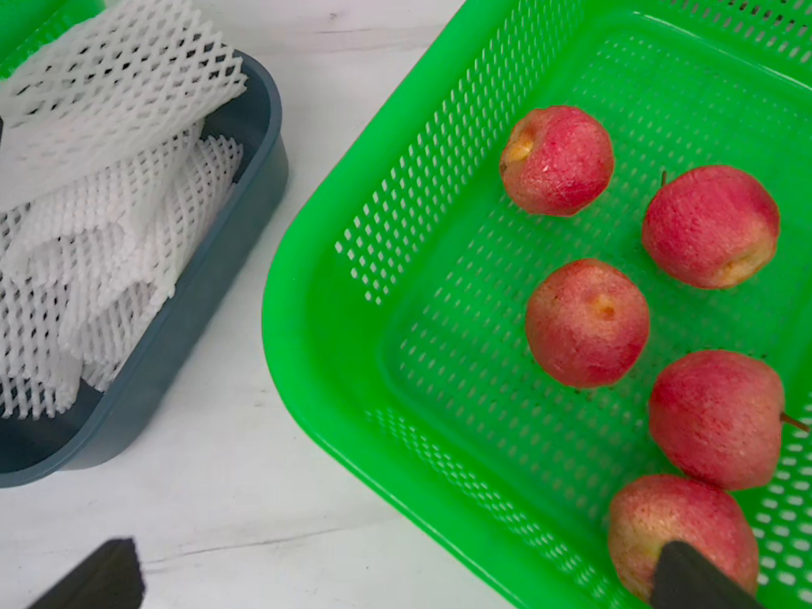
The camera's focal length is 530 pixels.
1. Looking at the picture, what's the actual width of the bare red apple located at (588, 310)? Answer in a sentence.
The bare red apple located at (588, 310) is approximately 2.3 inches in width.
